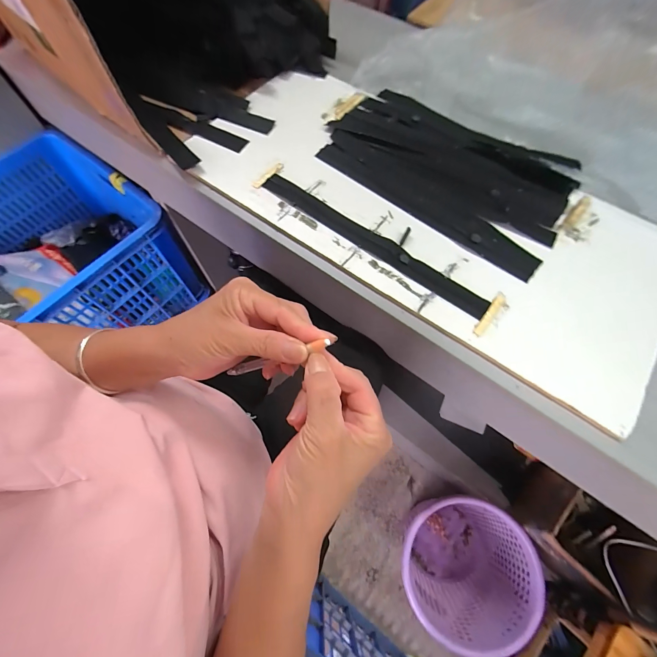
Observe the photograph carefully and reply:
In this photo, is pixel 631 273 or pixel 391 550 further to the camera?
pixel 391 550

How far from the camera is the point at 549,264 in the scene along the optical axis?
0.414 metres

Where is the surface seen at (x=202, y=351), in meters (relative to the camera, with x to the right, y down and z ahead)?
(-0.095, 0.018, 0.239)

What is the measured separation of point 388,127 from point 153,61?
0.409 meters

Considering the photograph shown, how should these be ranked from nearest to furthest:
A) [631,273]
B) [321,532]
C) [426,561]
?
[321,532]
[631,273]
[426,561]

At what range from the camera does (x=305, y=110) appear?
52.9 cm

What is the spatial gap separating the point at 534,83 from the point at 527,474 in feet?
2.746

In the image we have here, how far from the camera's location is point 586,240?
43.1 cm

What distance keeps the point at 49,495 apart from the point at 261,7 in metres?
0.726

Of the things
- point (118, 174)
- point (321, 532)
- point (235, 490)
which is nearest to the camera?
point (321, 532)

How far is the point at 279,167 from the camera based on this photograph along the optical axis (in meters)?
0.476

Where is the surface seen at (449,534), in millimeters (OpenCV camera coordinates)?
(343, 583, 904)

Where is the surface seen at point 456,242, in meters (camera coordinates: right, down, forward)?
(0.169, -0.114, 0.423)

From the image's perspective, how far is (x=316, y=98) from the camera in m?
0.544

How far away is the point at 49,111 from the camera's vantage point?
65.8 centimetres

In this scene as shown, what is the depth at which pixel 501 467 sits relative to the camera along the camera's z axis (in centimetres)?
85.4

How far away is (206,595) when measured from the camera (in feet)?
0.824

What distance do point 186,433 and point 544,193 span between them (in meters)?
0.544

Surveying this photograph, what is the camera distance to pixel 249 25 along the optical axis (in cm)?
49.5

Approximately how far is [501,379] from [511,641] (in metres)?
0.619

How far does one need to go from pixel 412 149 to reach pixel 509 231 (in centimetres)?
18.9

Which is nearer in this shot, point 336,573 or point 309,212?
point 309,212

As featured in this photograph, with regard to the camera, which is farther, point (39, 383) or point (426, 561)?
point (426, 561)
